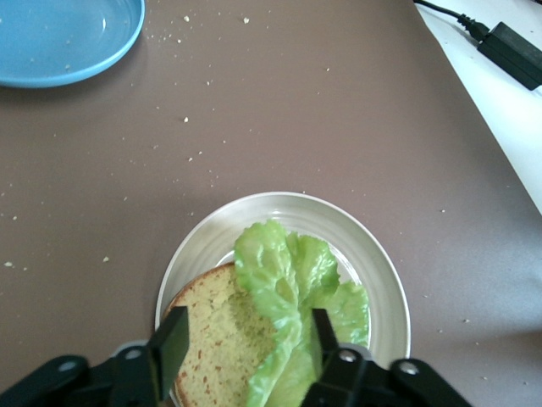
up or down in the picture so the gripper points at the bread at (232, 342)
down
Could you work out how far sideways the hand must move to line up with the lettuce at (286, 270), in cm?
2cm right
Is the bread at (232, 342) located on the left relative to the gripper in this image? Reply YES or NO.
YES
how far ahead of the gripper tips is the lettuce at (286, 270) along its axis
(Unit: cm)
about 8cm
